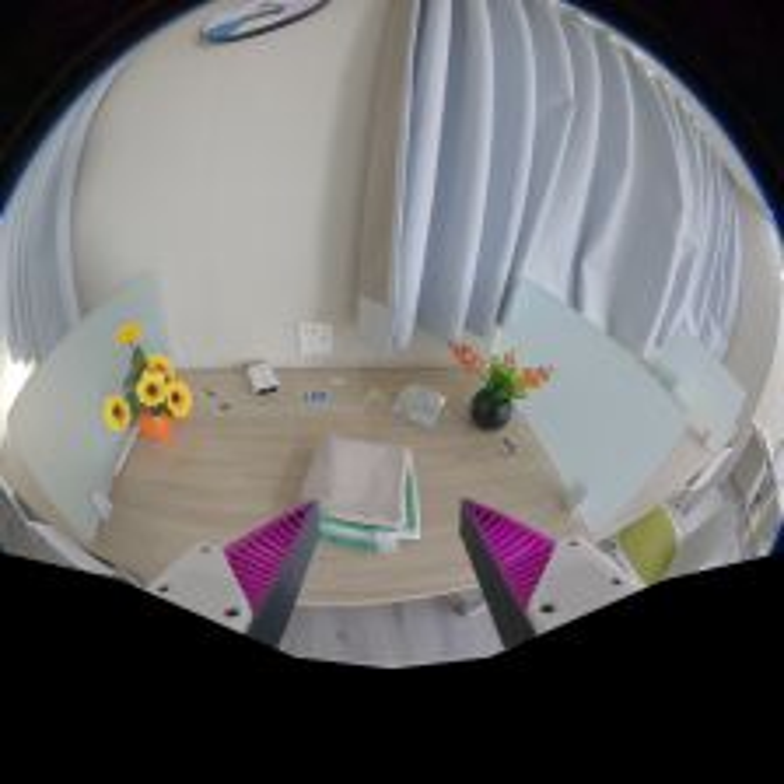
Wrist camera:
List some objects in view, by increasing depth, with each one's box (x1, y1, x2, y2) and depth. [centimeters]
yellow artificial sunflower: [136, 371, 164, 406]; 44.0 cm
yellow artificial sunflower: [168, 382, 192, 416]; 49.5 cm
yellow artificial sunflower: [147, 354, 175, 378]; 50.2 cm
orange vase: [136, 410, 175, 441]; 50.6 cm
folded towel: [301, 434, 410, 528]; 53.4 cm
black vase: [472, 388, 511, 430]; 68.7 cm
white small box: [248, 360, 280, 396]; 73.1 cm
white wall socket: [298, 322, 332, 354]; 78.6 cm

